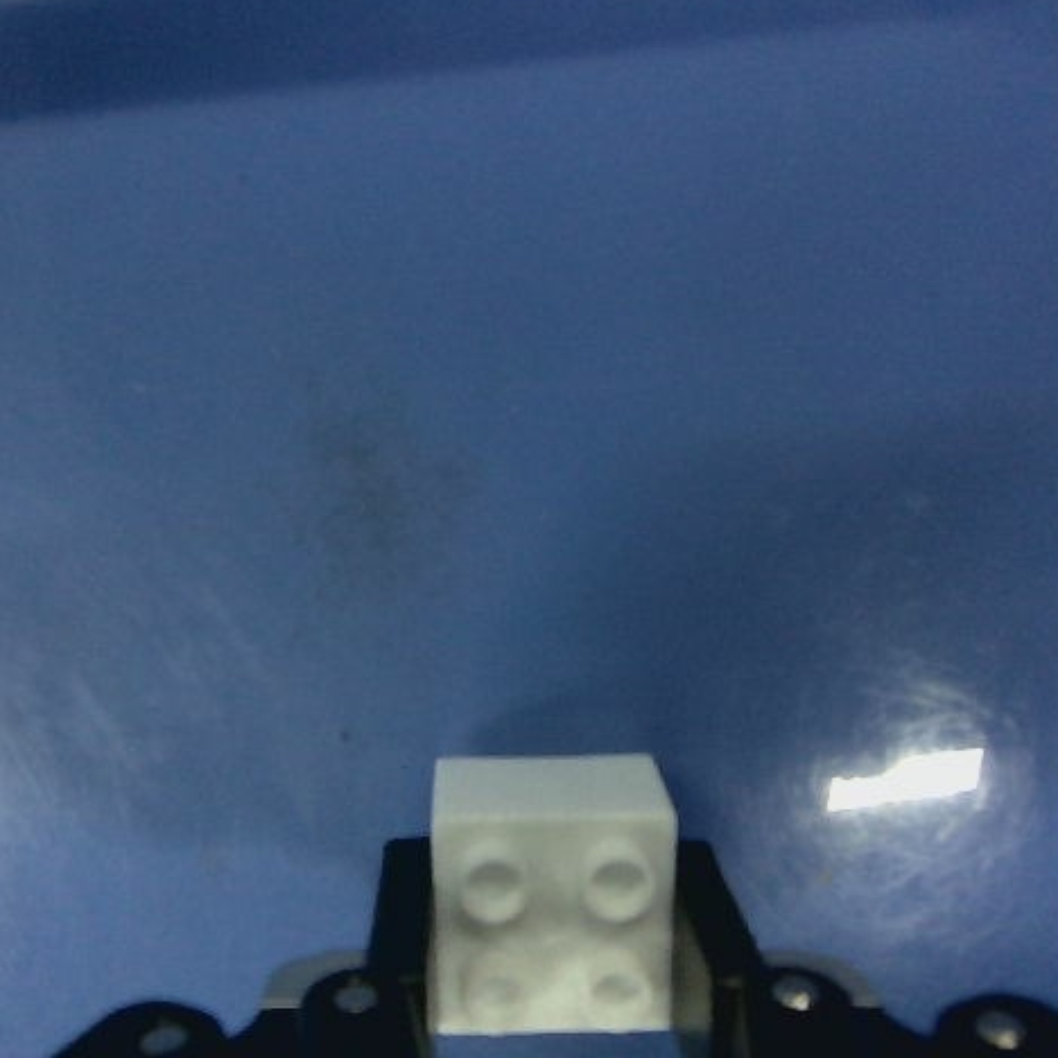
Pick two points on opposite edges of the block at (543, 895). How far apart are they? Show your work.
Physical span: about 3.2 cm
Edge pixels: (435, 895), (672, 895)
Span in pixels = 672 - 435 = 237 px
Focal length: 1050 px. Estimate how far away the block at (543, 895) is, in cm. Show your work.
Depth = focal length * physical span / span in pixels = 1050 * 3.2 / 237 = 14.2 cm
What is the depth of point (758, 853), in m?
0.160
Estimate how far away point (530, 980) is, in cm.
14.0
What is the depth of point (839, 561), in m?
0.156
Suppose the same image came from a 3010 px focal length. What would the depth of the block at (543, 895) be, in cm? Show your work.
Depth = focal length * physical span / span in pixels = 3010 * 3.2 / 237 = 40.6 cm
